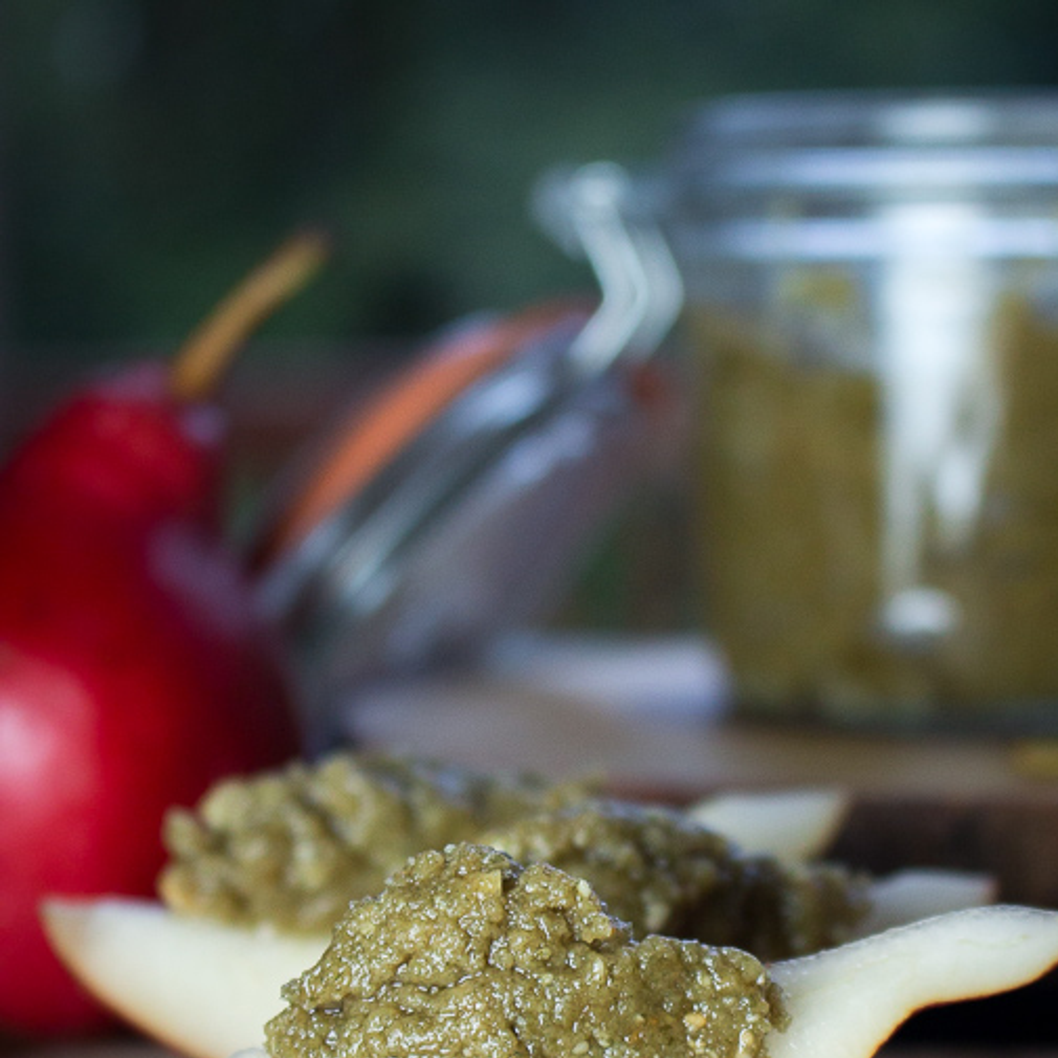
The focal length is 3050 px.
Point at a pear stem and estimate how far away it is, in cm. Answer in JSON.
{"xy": [244, 315], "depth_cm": 40.7}
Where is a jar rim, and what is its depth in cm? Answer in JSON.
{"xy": [1015, 139], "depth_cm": 40.9}
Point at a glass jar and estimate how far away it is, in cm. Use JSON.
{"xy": [1002, 392], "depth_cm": 41.0}
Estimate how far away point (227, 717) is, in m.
0.389
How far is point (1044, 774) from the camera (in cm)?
39.9
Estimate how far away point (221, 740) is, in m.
0.387
